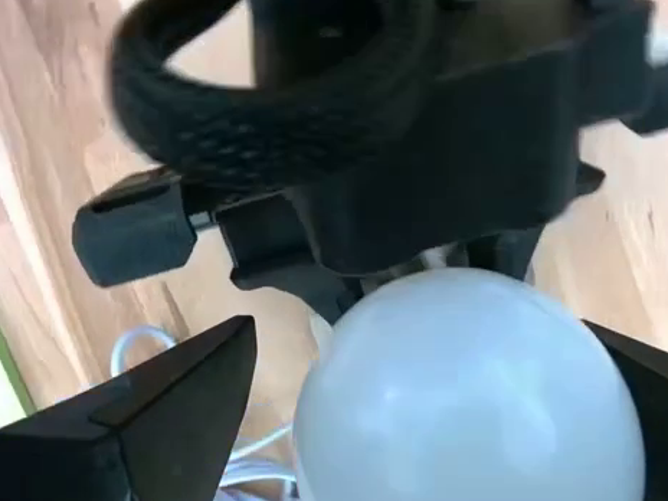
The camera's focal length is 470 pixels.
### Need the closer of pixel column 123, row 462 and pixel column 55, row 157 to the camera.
pixel column 123, row 462

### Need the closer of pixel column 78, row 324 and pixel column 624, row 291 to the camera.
pixel column 624, row 291

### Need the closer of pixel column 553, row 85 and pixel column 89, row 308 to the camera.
pixel column 553, row 85

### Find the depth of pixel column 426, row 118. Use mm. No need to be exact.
63 mm

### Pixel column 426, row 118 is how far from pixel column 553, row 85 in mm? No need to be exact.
18 mm

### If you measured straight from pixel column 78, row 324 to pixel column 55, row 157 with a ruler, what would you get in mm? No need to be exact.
79 mm

